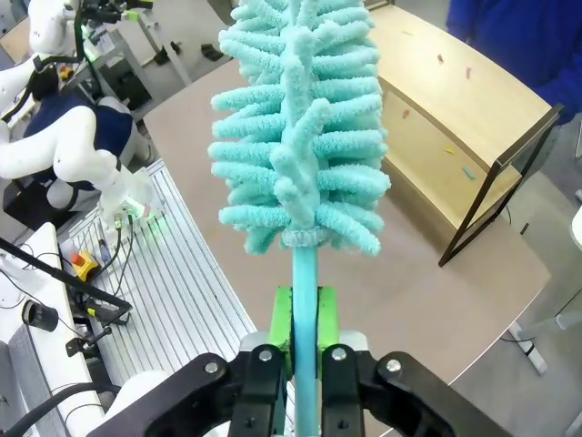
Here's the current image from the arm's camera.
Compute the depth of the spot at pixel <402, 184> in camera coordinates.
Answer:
29.4 inches
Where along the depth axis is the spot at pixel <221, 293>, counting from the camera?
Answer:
34.1 inches
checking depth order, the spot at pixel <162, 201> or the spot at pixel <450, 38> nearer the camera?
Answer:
the spot at pixel <450, 38>
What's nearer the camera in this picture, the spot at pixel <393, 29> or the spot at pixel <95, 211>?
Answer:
the spot at pixel <393, 29>
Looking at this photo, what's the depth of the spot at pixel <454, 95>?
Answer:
16.0 inches
